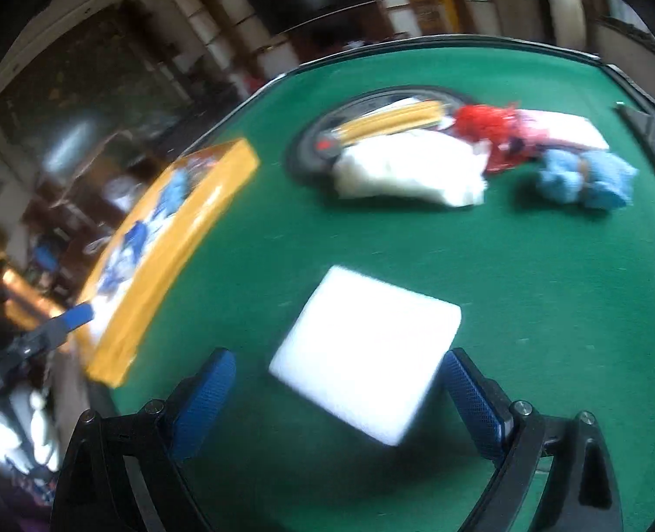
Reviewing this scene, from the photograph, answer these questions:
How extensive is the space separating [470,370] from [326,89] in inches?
19.88

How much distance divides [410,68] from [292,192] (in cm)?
35.1

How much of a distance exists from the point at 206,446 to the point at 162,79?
3876 millimetres

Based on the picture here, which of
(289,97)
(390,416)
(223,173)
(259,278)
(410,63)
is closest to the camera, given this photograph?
(390,416)

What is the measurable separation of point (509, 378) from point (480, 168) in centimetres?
13.1

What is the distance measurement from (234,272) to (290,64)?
306.0 cm

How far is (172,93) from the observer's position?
2483mm

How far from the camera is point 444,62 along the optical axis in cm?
34.3

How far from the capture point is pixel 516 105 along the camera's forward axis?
209mm

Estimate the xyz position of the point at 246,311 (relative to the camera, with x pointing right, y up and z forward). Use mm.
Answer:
(-60, -33, 189)

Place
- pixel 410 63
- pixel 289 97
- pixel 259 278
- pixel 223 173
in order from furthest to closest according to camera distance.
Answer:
pixel 289 97 → pixel 410 63 → pixel 223 173 → pixel 259 278

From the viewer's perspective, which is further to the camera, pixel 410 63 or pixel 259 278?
pixel 410 63

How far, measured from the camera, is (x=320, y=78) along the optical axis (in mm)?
493

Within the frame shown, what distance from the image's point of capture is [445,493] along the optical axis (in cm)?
8.0

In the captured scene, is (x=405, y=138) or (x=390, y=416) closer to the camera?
(x=390, y=416)

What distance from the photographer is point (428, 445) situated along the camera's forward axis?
9.8 centimetres

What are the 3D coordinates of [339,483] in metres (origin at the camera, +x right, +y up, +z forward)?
(0.005, -0.108, 0.102)

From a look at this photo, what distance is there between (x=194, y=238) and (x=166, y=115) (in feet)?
6.566

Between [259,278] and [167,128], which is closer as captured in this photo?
[259,278]

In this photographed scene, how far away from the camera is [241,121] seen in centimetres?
52.0

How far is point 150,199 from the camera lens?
1.272ft

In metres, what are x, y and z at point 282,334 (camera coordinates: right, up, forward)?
(-0.029, -0.044, 0.165)

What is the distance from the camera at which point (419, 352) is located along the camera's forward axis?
0.394ft
